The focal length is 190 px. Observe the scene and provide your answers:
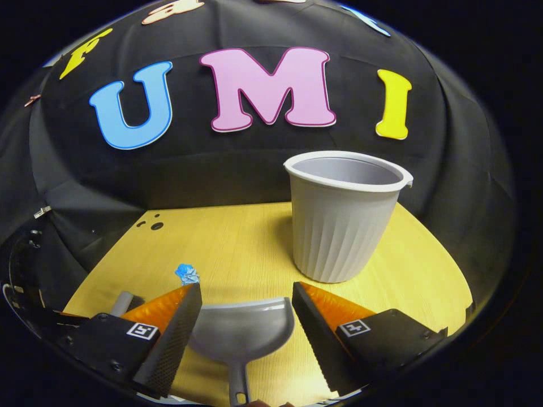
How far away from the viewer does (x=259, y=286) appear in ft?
1.10

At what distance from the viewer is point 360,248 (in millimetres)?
270

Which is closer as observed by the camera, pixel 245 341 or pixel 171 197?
pixel 245 341

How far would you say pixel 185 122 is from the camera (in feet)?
1.41

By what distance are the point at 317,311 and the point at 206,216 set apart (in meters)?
0.56

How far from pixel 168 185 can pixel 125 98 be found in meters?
0.39

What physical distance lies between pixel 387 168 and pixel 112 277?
0.73m

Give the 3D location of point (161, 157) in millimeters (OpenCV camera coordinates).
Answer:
(-340, -170, 478)

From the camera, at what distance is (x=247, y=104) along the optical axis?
43.5cm

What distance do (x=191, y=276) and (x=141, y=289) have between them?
143 millimetres

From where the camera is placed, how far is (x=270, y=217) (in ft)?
1.90

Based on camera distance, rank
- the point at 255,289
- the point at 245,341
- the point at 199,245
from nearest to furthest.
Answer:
the point at 245,341
the point at 255,289
the point at 199,245

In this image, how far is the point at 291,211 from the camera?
0.61 m

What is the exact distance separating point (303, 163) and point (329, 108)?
273 millimetres

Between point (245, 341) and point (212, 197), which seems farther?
point (212, 197)

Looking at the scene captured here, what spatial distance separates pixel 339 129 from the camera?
0.51 metres

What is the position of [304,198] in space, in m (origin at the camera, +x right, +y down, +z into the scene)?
(0.052, -0.009, 0.278)

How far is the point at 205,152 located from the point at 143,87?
321mm

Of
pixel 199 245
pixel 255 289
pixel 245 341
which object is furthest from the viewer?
pixel 199 245

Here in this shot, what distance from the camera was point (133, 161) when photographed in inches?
18.03

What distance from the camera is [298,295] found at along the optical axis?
12.0cm

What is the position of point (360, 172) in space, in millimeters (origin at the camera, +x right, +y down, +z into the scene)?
(219, -84, 398)
